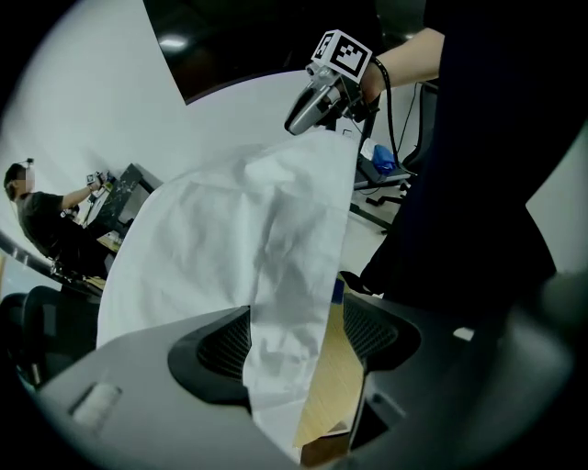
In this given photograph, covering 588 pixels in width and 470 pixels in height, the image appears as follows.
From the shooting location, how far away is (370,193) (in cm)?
125.4

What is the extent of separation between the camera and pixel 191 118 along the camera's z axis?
47.4cm

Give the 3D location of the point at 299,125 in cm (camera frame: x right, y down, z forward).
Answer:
(0.8, -18.8, 21.0)

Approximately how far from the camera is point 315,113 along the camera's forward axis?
0.191 metres

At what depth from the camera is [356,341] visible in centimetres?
9.0

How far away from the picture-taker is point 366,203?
1.209m

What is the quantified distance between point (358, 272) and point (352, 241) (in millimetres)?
237

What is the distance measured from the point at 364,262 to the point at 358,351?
3.236ft

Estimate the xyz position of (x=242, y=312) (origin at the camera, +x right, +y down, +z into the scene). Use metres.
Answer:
(-0.042, 0.064, 0.096)

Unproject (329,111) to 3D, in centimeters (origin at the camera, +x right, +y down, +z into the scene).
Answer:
(6.5, -23.0, 21.2)

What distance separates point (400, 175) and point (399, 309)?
70.8cm

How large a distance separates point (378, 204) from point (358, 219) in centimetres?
29.4

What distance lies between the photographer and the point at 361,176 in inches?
21.18

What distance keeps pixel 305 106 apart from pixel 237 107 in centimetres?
61.3

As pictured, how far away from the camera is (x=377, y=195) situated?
4.059ft

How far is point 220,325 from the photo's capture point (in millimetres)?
70

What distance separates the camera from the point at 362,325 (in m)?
0.081
